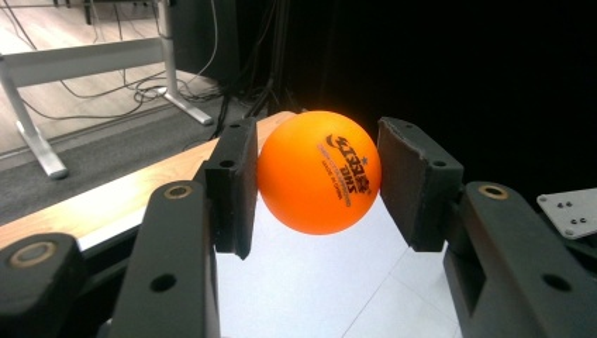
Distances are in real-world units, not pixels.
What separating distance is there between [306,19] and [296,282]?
1433mm

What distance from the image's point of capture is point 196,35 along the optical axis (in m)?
1.881

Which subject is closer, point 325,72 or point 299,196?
point 299,196

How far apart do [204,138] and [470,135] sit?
1.331m

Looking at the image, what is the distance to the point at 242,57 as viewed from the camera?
6.074 ft

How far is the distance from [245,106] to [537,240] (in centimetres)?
212.9

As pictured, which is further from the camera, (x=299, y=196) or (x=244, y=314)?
(x=244, y=314)

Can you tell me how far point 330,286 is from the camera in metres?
0.367

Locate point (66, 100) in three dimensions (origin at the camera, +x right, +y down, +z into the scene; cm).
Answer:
(-140.1, -41.4, 184.0)

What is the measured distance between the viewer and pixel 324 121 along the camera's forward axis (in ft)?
0.346

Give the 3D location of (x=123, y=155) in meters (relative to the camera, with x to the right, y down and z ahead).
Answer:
(-0.873, -0.065, 1.523)

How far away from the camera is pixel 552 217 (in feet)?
0.981

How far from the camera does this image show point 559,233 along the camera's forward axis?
11.80 inches

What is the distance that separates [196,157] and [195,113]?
144.8cm

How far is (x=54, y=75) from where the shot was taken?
1.408 meters

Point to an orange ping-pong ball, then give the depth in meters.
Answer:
(318, 171), 0.099 meters

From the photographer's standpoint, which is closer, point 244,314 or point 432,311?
point 244,314

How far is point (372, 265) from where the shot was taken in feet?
1.318
